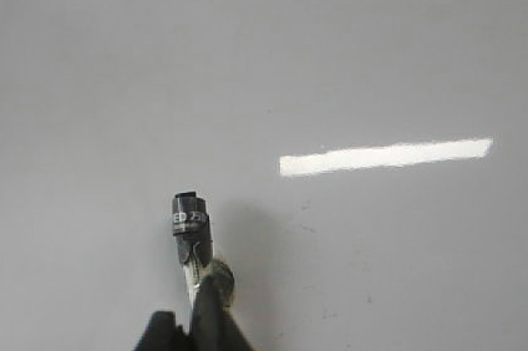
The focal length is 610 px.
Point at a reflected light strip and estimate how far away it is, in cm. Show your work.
Location: (401, 154)
Edge pixels: (279, 166), (489, 146)
Size in pixels = sqrt((489 - 279)^2 + (166 - 146)^2) = 211 px
Real size ≈ 12.2 cm
Distance = focal length * real size / size in pixels = 610 * 12.2 / 211 = 35.3 cm
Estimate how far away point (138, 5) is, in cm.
38.4
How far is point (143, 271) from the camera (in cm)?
38.2
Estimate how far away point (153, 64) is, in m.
0.382
